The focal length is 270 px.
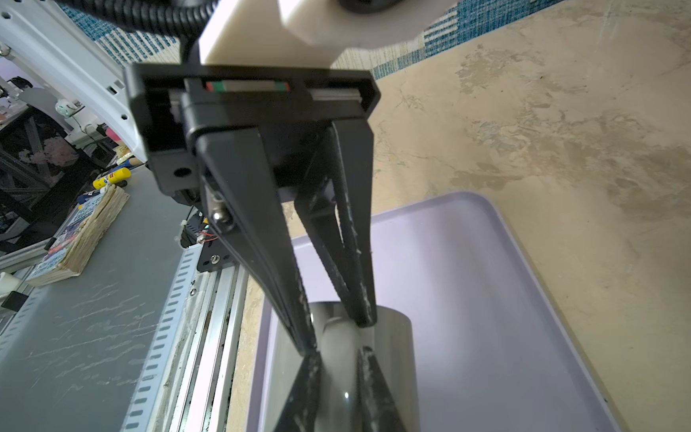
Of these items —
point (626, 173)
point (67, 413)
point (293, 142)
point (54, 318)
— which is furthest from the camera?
point (54, 318)

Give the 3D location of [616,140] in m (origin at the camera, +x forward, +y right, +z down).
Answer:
(0.299, 0.294, -0.076)

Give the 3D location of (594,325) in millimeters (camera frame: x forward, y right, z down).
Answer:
(214, 193, 80)

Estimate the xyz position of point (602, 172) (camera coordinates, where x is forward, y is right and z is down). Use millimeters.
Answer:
(284, 265, -42)

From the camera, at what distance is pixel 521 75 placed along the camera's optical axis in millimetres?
414

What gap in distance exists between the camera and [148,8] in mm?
98

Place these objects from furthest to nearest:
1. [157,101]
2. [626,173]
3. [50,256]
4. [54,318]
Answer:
[50,256] → [54,318] → [626,173] → [157,101]

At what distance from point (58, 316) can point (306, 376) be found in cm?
61.7

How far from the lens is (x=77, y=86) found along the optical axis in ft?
0.926

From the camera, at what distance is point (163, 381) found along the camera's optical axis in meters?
0.309

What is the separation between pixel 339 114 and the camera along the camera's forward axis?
115mm

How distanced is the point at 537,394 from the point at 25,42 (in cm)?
54.1

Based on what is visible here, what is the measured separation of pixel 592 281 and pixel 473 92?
0.309m

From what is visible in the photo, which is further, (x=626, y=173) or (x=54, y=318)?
(x=54, y=318)

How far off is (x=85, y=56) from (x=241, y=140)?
332 mm

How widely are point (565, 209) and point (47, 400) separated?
0.667 meters

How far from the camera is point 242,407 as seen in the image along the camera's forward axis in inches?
10.44

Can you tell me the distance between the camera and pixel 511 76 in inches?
16.62

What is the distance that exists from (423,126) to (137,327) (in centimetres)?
50.5

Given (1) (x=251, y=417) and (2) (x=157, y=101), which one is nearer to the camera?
(2) (x=157, y=101)

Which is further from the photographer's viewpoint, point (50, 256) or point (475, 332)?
point (50, 256)

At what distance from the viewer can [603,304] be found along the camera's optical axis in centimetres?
22.0

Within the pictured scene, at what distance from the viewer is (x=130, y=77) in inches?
3.18
